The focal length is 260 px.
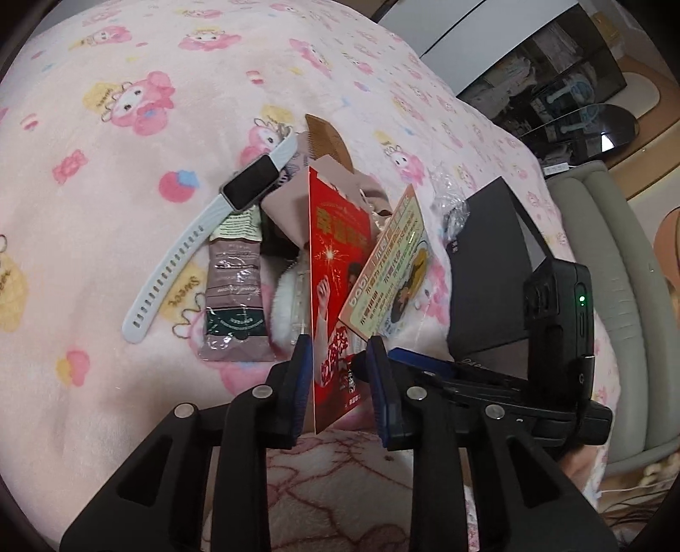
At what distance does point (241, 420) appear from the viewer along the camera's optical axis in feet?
0.205

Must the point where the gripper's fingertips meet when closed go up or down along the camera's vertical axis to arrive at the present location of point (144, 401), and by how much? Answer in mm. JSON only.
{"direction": "down", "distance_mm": 31}

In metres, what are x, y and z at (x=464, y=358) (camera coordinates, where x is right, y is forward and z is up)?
(0.134, 0.246, -0.087)

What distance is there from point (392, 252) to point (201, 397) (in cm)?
14.7

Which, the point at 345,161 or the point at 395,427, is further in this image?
the point at 345,161

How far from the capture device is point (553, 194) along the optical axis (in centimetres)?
104.6

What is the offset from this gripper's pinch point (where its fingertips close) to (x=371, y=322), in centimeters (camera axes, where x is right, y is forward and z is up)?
(2.0, 2.7, 0.7)

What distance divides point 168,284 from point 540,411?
0.692 feet

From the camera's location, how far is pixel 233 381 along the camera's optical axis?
13.1 cm

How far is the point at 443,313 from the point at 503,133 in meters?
1.240

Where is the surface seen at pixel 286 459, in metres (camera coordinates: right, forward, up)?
(-0.026, 0.106, -0.092)

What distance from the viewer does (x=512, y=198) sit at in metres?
0.320

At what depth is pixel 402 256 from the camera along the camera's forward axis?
7.11 inches

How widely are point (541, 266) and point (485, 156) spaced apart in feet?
2.408

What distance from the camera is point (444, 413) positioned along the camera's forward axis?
0.213ft

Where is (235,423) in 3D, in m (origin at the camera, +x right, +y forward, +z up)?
(-0.029, 0.060, -0.041)

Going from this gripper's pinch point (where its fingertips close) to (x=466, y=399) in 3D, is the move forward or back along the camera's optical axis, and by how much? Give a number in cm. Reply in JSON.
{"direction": "back", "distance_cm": 3.7}

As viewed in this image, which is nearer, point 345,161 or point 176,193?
point 176,193

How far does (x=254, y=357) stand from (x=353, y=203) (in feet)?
0.382

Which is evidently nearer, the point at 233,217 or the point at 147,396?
the point at 147,396

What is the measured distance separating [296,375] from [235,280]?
8.7cm

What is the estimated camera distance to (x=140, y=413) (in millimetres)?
94

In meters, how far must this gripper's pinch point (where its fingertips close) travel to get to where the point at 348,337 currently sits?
0.013

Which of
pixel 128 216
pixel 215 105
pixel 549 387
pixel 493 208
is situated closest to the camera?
pixel 549 387

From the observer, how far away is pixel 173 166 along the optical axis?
0.507ft

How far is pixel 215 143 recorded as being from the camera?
180 mm

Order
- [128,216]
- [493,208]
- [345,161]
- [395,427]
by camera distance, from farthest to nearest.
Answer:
1. [493,208]
2. [345,161]
3. [128,216]
4. [395,427]
